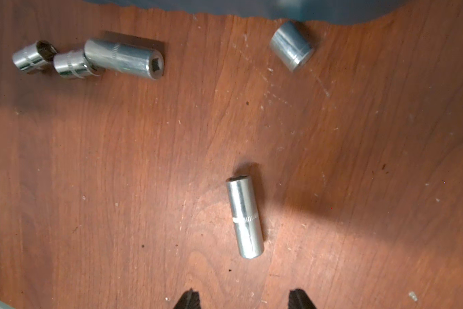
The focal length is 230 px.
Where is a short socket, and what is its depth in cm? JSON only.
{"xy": [33, 58], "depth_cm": 16.1}
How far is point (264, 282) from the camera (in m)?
0.16
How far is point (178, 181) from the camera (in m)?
0.16
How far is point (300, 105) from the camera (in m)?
0.13
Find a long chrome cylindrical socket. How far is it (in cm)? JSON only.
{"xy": [239, 184], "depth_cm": 13.6}
